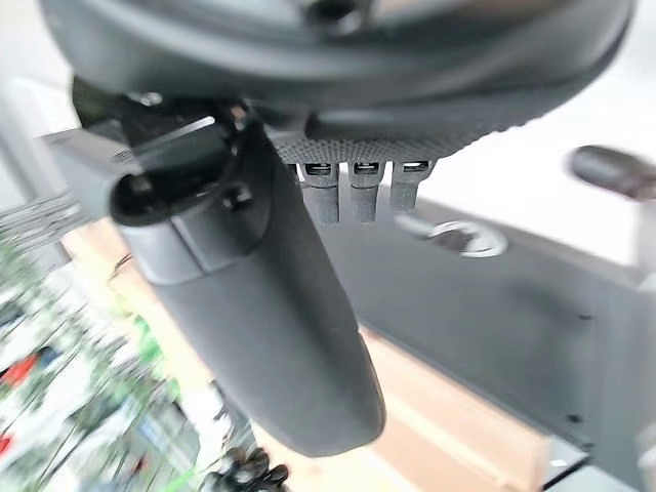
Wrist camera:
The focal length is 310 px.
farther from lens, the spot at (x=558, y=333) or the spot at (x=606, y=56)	spot at (x=558, y=333)
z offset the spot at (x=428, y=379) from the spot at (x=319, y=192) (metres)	0.263
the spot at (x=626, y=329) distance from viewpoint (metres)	0.454
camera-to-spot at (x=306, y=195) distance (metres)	0.135
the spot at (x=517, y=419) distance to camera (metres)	0.365
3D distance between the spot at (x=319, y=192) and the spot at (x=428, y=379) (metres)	0.353
